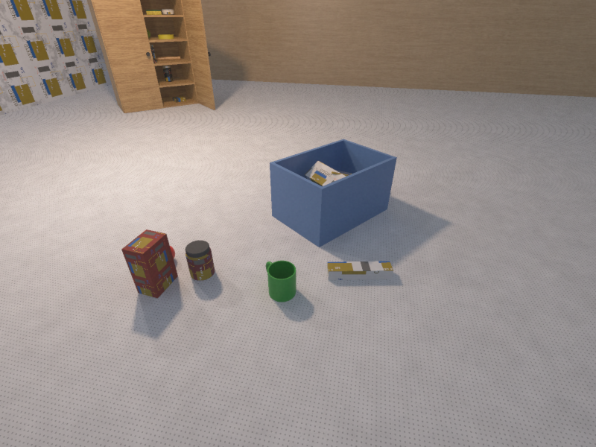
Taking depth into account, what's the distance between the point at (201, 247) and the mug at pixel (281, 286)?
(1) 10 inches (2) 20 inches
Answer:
1
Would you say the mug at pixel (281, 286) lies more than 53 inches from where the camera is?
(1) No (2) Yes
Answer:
1
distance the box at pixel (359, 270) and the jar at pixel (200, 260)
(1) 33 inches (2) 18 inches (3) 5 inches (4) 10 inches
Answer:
2
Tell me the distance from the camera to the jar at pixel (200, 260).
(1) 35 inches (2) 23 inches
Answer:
1
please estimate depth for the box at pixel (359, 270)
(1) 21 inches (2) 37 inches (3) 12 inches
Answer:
2
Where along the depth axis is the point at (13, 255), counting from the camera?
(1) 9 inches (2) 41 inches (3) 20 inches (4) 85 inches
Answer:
2
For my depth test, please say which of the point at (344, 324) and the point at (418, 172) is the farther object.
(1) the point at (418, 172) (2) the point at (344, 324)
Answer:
1
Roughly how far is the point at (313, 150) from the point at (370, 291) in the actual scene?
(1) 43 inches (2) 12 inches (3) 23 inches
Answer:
3
